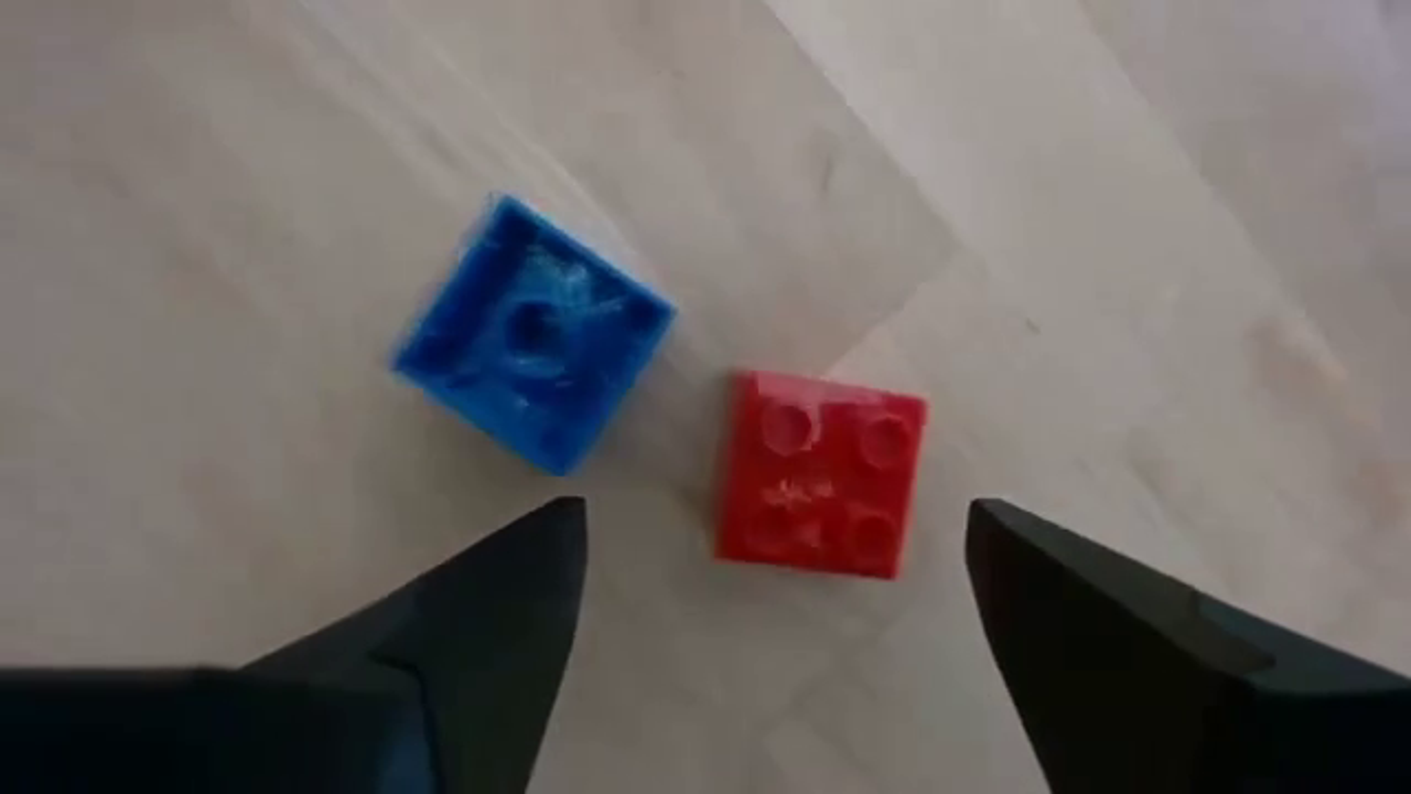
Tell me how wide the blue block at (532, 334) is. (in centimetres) I'd say 3.2 centimetres.
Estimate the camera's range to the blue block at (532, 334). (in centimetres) Roughly 11.2 centimetres.
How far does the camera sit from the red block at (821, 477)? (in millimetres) Looks like 118 millimetres.
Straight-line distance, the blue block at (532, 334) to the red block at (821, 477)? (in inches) I'd say 2.0 inches.
